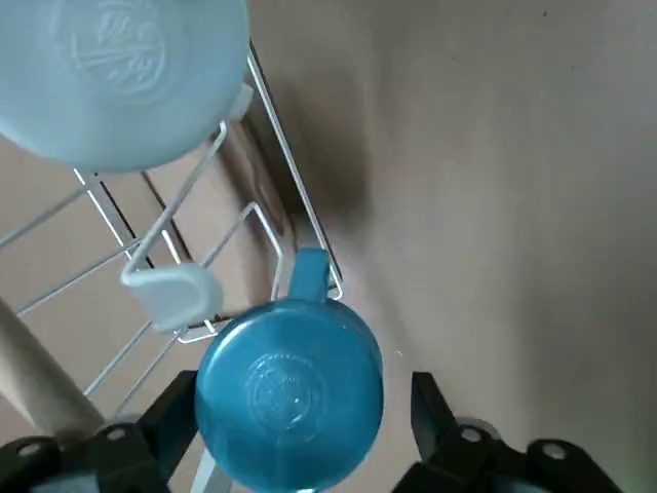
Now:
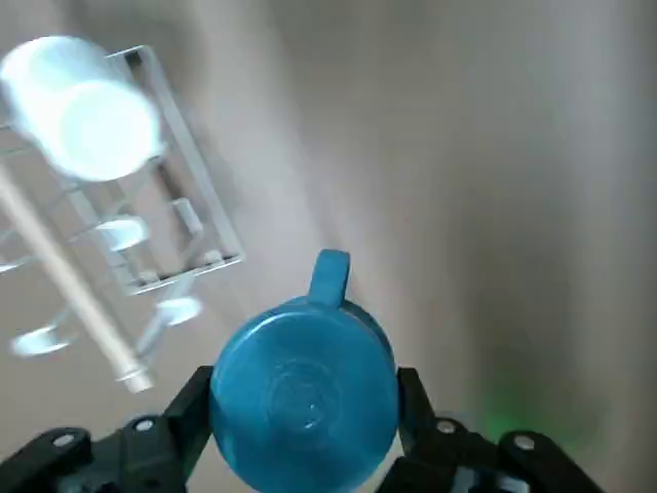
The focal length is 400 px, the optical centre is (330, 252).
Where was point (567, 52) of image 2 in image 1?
out of view
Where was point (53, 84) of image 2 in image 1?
out of view
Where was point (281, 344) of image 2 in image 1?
moved
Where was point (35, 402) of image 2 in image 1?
hidden
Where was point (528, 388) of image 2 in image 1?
out of view
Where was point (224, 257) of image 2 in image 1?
hidden
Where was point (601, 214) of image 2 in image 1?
out of view
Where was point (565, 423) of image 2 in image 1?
out of view
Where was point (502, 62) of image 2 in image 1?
out of view
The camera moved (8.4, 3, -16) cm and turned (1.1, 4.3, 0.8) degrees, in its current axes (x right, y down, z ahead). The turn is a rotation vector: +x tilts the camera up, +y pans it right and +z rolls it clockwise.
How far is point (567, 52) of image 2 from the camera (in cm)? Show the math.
In image 1: out of view, so can't triangulate
Depth ≈ 38.3 cm
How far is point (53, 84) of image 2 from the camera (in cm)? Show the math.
In image 1: out of view, so can't triangulate
Depth ≈ 21.9 cm
